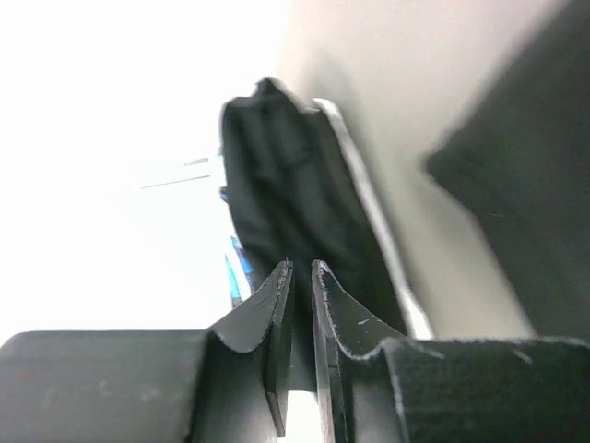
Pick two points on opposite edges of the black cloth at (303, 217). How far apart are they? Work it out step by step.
True span ≈ 7.0 cm
Edge pixels: (240, 241), (358, 197)
Span in pixels = √((358 − 240)² + (241 − 197)²) = 126 px
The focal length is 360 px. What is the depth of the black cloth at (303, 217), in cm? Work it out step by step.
Distance = focal length × true span ÷ span in pixels = 360 × 7.0 ÷ 126 = 20.0 cm
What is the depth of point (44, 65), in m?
0.272
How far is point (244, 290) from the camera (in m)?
0.326
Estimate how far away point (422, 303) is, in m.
0.205
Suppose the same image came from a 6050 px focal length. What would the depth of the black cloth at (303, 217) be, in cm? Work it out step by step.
Distance = focal length × true span ÷ span in pixels = 6050 × 7.0 ÷ 126 = 336.1 cm
